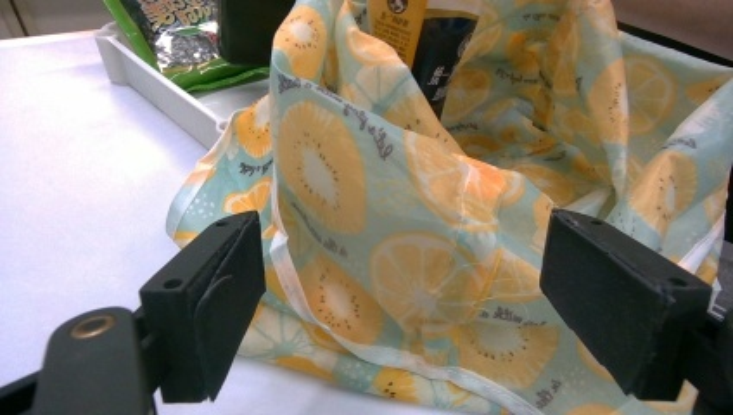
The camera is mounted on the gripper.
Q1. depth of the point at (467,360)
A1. It's about 14.6 centimetres away.

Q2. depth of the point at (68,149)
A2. It's about 23.6 centimetres away.

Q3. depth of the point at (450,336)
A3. It's about 14.5 centimetres away.

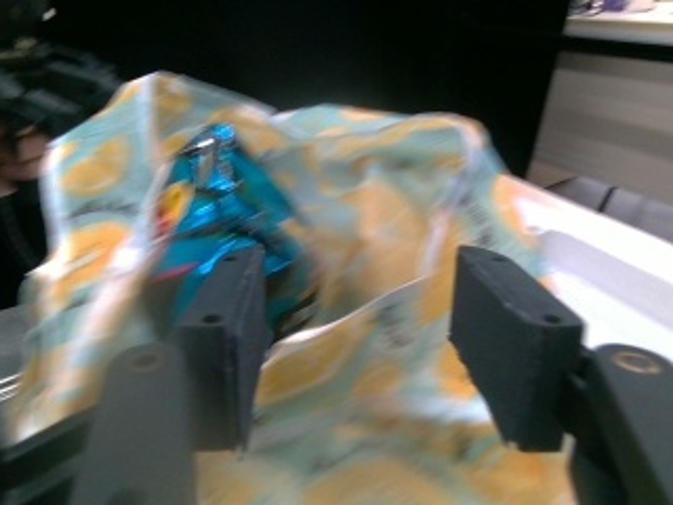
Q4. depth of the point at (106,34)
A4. It's about 108.8 centimetres away.

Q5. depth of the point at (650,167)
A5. It's about 146.7 centimetres away.

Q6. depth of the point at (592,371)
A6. It's about 7.0 centimetres away.

